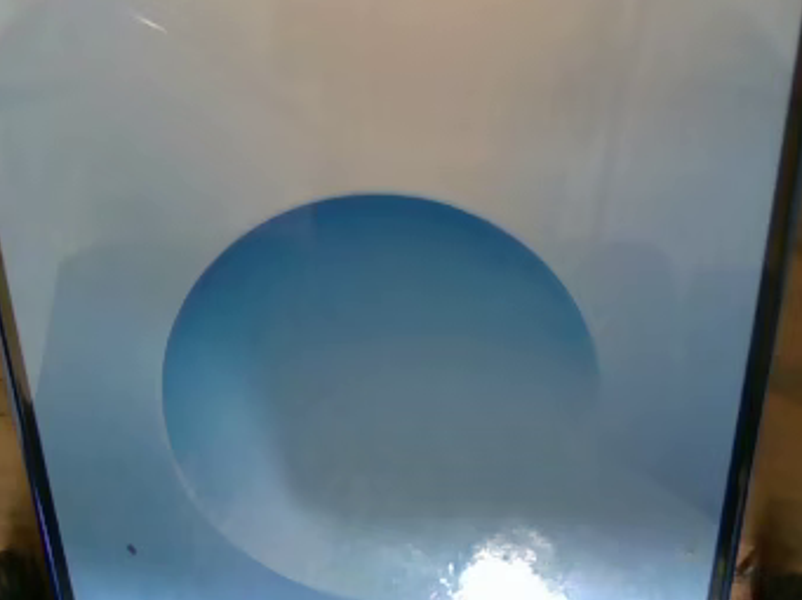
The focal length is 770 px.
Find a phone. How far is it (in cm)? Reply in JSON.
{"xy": [384, 161], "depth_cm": 6.6}
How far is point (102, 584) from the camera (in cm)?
8.4
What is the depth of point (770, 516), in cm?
9.0
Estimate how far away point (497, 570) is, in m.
0.082
